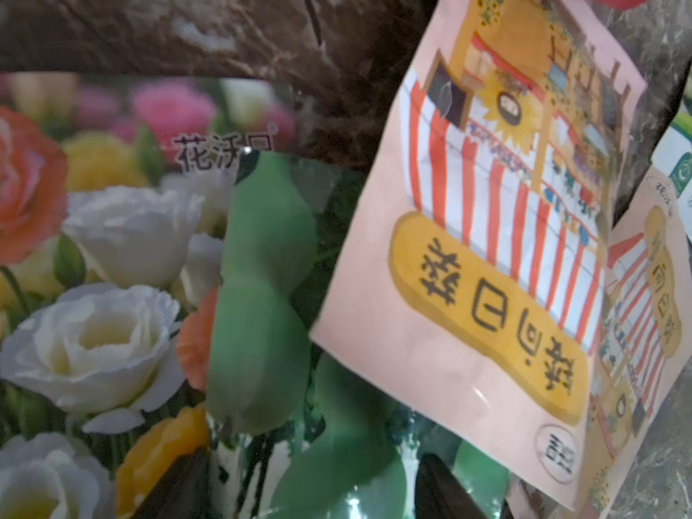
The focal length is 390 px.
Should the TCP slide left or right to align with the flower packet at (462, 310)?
right
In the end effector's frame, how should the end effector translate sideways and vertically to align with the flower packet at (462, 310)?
right by 0.039 meters, then up by 0.033 meters
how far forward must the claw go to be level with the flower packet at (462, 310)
approximately 0.019 meters
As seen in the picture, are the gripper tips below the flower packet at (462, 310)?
yes
